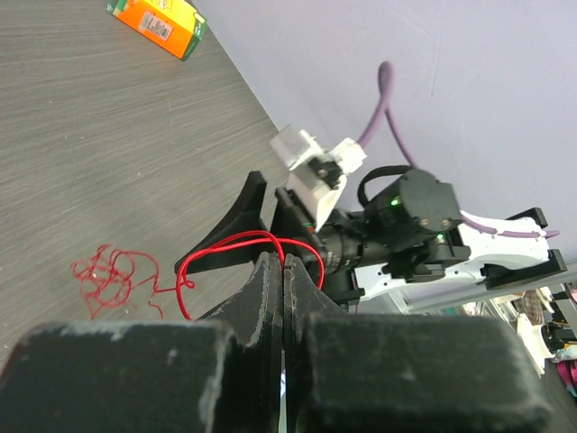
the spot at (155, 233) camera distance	53 cm.
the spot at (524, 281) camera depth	50 cm.
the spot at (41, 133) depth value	48 cm.
